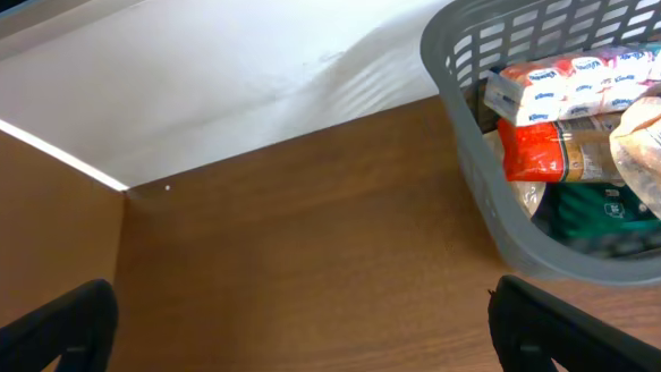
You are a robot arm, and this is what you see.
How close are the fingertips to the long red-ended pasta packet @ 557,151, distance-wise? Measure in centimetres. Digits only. 43.0
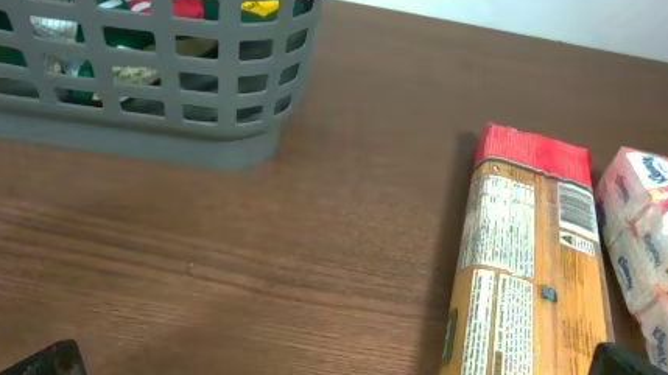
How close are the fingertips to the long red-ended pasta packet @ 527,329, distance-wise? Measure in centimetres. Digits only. 18.3
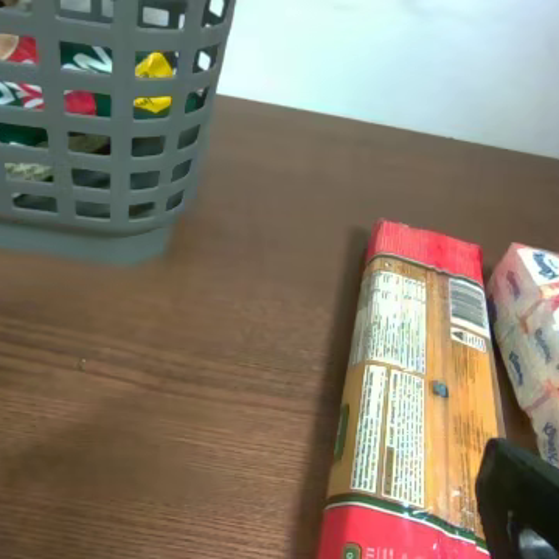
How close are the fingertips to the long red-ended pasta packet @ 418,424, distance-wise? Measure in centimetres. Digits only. 18.3
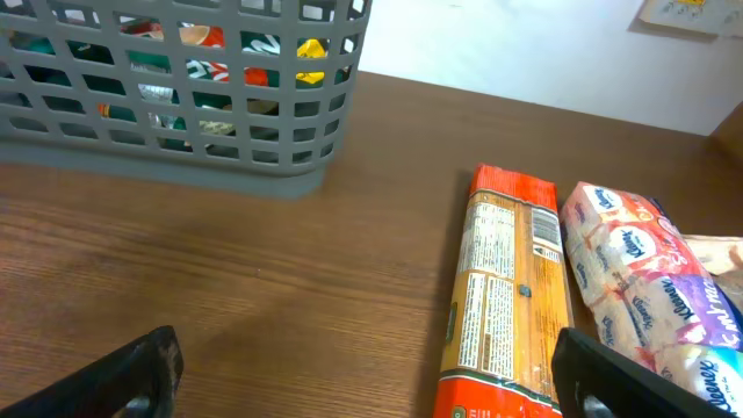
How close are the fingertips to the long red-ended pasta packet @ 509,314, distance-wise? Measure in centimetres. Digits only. 18.4
